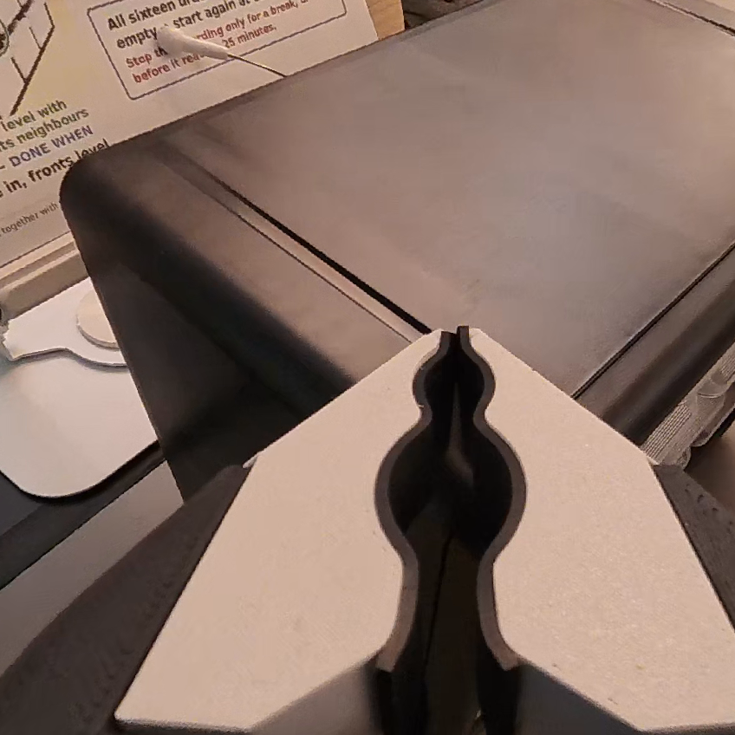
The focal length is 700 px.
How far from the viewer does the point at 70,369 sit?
1.430ft

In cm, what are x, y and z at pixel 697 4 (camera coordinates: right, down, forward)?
(13.6, -14.6, 27.5)

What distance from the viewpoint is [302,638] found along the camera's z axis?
7.3cm

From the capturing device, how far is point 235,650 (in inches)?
2.86

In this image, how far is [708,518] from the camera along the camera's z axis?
3.18 inches

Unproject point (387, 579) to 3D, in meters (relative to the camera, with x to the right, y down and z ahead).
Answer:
(0.003, 0.024, 0.079)

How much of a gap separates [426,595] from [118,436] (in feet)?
0.911

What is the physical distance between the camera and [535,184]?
0.638 ft

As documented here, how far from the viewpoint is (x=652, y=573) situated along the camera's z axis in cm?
7.5

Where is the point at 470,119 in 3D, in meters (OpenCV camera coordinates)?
(0.034, -0.076, 0.217)

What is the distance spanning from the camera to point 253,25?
0.334 m

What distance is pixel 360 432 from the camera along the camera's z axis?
4.09 inches

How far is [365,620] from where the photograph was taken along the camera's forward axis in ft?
0.242
